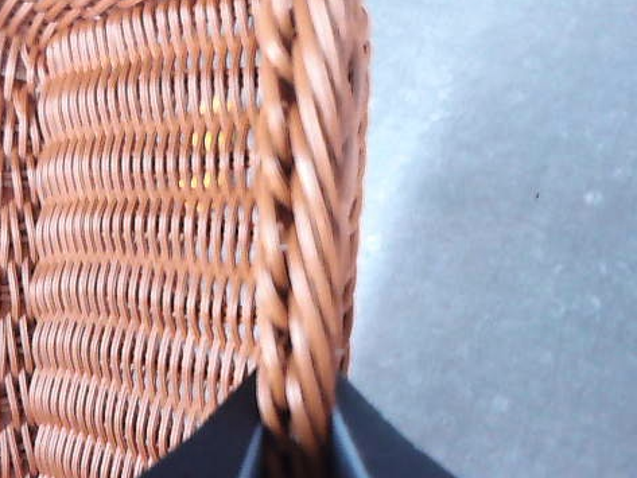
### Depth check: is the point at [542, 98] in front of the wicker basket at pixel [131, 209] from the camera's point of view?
no

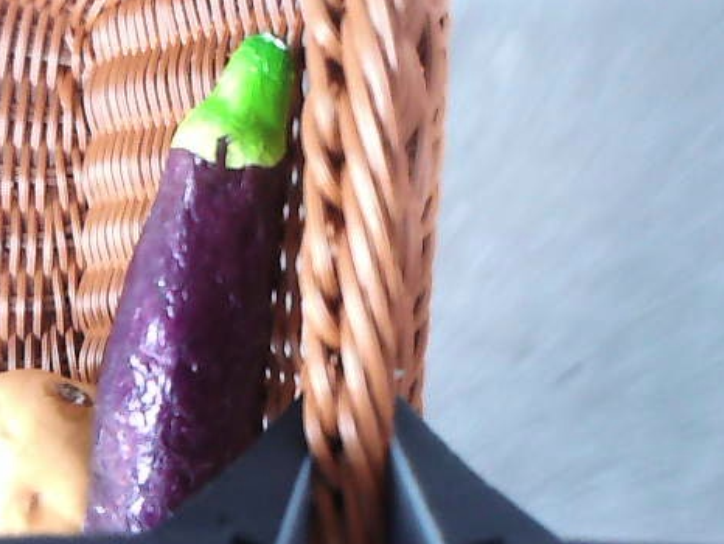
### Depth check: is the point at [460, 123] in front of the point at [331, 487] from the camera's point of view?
no

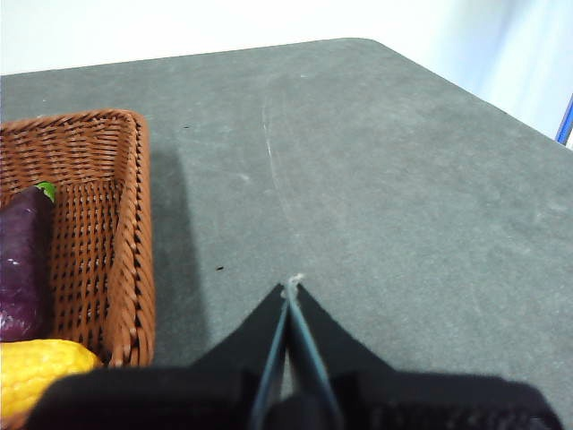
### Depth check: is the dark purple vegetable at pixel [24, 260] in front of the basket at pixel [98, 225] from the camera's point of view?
yes

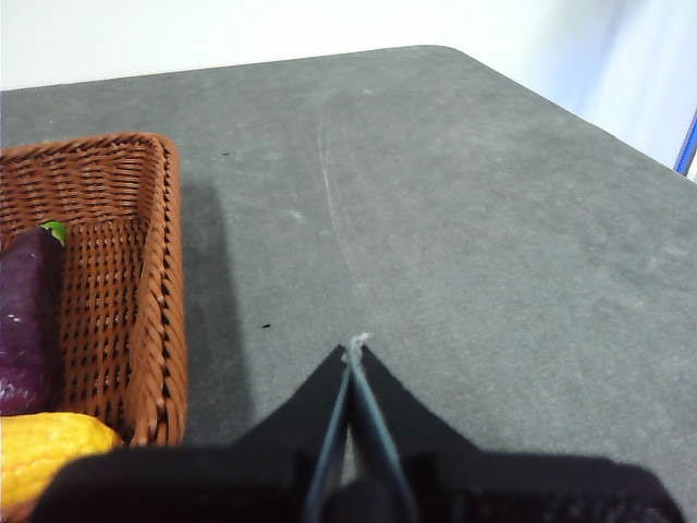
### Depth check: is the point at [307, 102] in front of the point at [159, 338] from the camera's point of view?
no

